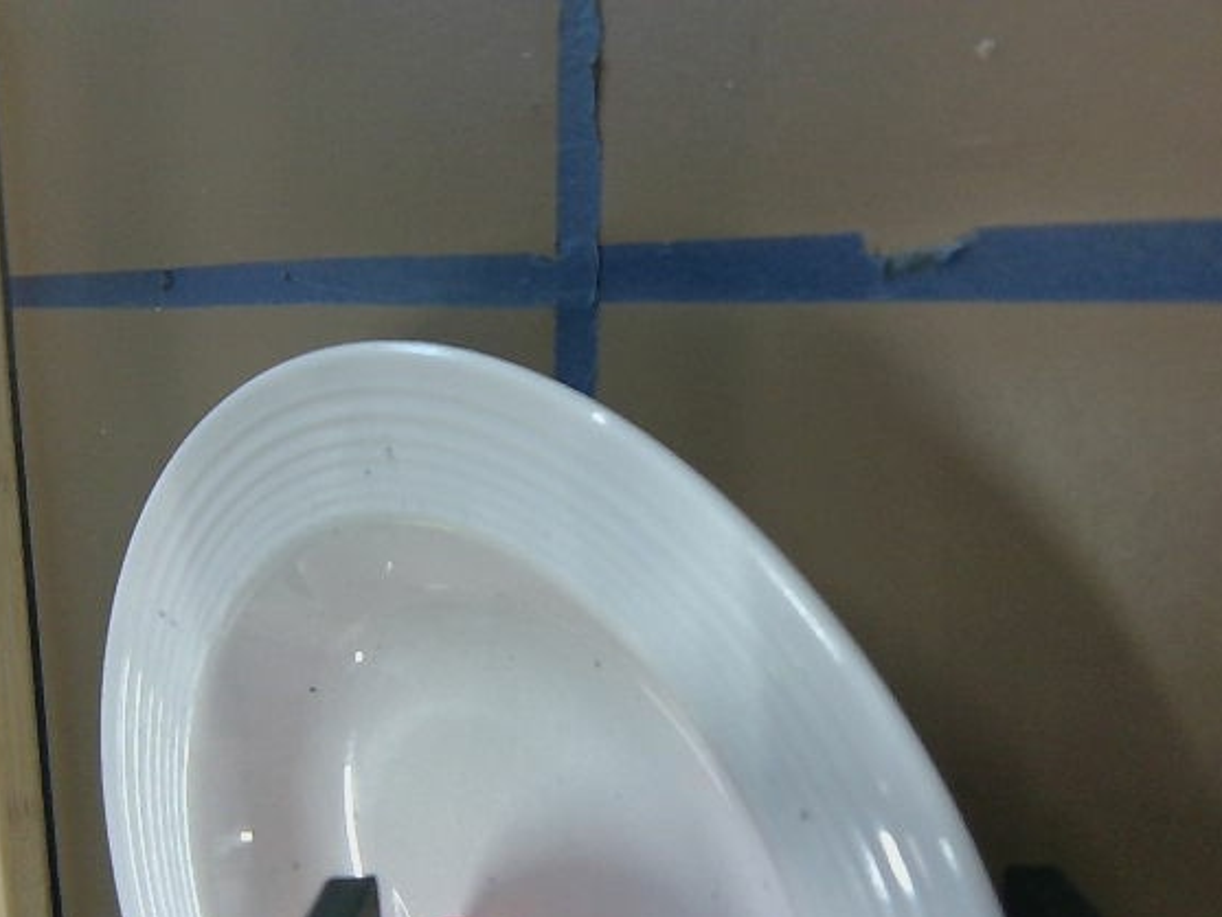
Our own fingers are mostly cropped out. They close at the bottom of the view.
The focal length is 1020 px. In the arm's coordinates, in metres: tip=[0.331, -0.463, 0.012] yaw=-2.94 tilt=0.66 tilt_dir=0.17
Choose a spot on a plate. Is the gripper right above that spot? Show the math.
Plate: at (446, 641)
Going straight down, the gripper lands at: (722, 869)
Gap right in the picture: about -0.061 m
Gap up in the picture: about 0.033 m
Picture right, in the arm's axes = (cos(yaw), sin(yaw)) = (cos(-2.94), sin(-2.94)) = (-0.980, -0.200)
Picture up, in the arm's axes = (-sin(yaw), cos(yaw)) = (0.200, -0.980)
Move = gap right * picture right + gap up * picture up = -0.061 * (-0.980, -0.200) + 0.033 * (0.200, -0.980) = (0.066, -0.020) m
Target = tip + move = (0.331, -0.463) + (0.066, -0.020) = (0.397, -0.483) m
Distance to move = sqrt(0.066^2 + (-0.020)^2) = 0.069 m
Lined up (within 0.02 m)? 0.069 >= 0.02, so no
